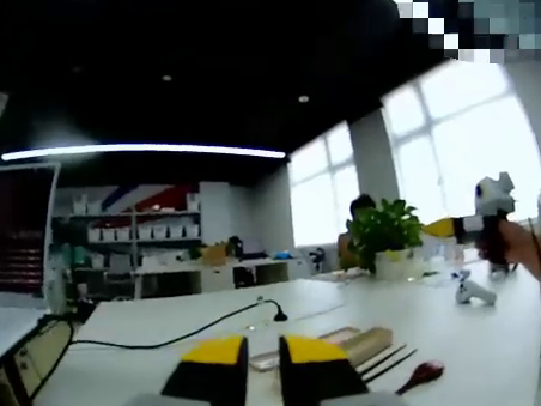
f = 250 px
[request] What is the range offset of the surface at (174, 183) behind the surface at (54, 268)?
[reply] 2.46 metres
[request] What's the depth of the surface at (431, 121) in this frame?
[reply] 2.26 metres
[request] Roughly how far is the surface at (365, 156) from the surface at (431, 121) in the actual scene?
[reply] 1.05 metres
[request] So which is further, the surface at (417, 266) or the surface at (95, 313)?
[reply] The surface at (417, 266)
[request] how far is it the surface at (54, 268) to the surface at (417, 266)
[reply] 4.33 metres
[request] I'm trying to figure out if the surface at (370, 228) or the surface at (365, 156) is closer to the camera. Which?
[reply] The surface at (370, 228)
